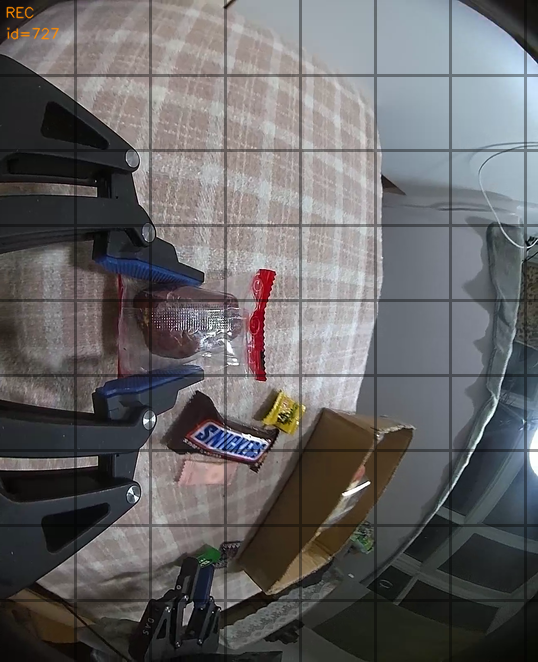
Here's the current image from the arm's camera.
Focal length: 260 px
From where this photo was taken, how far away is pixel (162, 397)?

8.7 cm

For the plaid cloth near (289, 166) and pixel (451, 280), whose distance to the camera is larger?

pixel (451, 280)

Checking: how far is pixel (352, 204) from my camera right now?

19.7 cm

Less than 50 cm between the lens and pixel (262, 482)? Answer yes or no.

yes

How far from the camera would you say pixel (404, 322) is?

60.1 cm

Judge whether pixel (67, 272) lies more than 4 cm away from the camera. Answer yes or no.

yes

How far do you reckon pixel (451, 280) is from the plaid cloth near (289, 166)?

55.4 cm

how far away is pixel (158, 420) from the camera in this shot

13.4 cm

